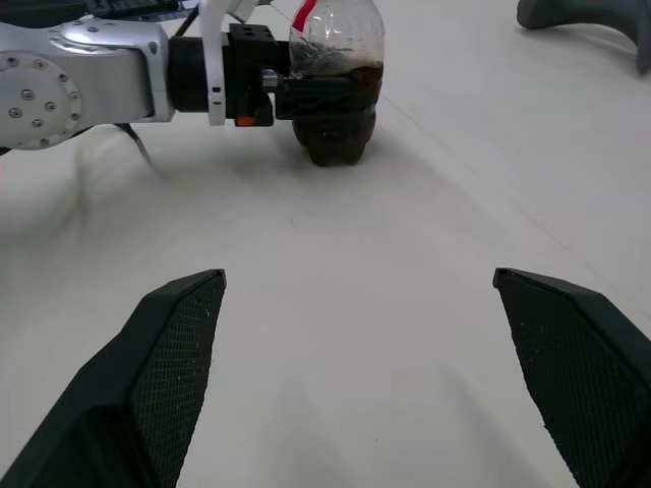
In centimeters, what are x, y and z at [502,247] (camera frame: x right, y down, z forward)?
(12.2, 0.3, 26.8)

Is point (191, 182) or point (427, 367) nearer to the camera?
point (427, 367)

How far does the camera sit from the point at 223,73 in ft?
0.853

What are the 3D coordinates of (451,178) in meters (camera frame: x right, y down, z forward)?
(0.104, -0.052, 0.321)

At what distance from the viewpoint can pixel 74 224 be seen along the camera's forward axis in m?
0.284

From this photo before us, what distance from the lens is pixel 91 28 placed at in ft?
0.802

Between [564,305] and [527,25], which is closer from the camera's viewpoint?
[564,305]

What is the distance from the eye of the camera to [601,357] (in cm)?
6.5

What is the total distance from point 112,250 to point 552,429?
10.56 inches

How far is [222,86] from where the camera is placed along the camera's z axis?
26.2 centimetres

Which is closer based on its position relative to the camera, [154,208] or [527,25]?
[154,208]

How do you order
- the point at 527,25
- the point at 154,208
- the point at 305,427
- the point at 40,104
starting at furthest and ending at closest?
the point at 527,25, the point at 154,208, the point at 40,104, the point at 305,427

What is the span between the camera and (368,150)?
0.345 metres

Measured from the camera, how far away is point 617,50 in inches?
19.28

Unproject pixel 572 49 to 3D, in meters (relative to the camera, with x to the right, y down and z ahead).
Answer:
(0.312, -0.242, 0.494)

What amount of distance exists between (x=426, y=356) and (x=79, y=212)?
26.0 cm

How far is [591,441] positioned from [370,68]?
0.263 meters

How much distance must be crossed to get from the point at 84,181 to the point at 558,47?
0.556 meters

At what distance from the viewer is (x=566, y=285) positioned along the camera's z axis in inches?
3.22

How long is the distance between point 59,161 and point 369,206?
0.856 ft

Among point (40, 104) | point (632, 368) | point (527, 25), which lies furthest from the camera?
point (527, 25)

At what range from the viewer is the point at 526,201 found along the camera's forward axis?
302 mm

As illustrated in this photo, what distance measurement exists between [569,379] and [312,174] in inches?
10.53
